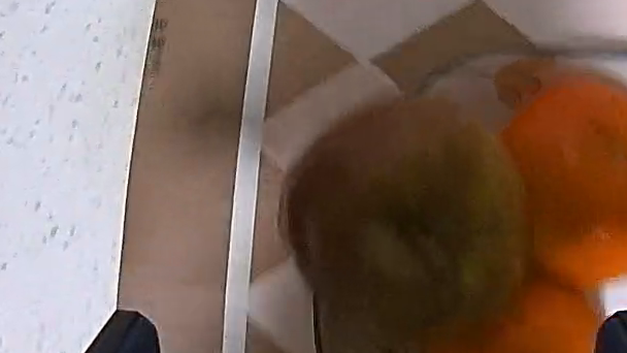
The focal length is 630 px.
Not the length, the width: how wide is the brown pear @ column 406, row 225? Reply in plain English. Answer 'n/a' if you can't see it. The real width of the brown pear @ column 406, row 225 is roughly 5.7 centimetres.
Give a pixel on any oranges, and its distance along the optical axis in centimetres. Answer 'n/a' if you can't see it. column 595, row 179, 16.6 centimetres
